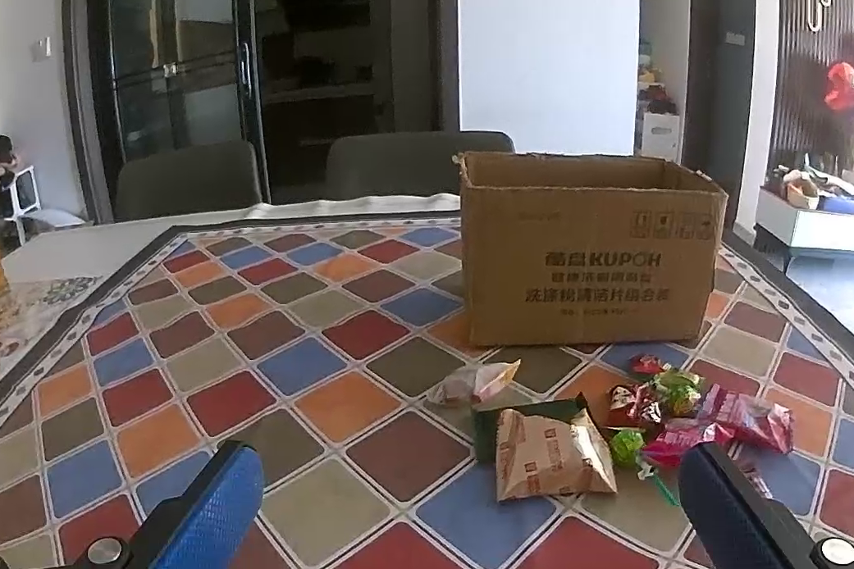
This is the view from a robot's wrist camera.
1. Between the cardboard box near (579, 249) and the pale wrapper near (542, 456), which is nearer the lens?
the pale wrapper
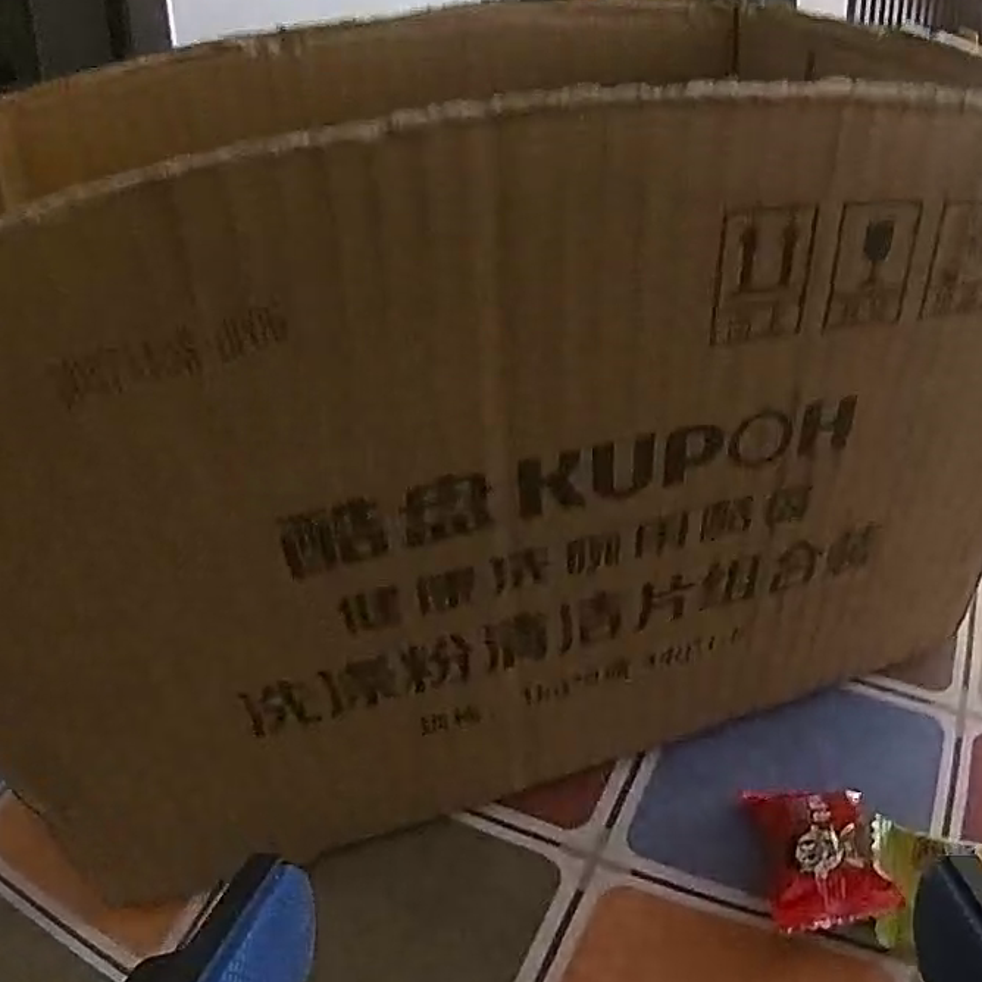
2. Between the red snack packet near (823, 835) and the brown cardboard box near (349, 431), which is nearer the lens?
the brown cardboard box
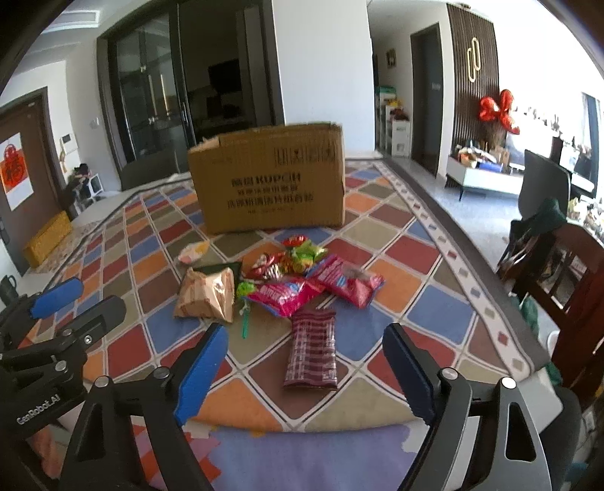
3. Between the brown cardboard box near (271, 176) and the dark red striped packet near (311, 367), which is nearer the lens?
the dark red striped packet
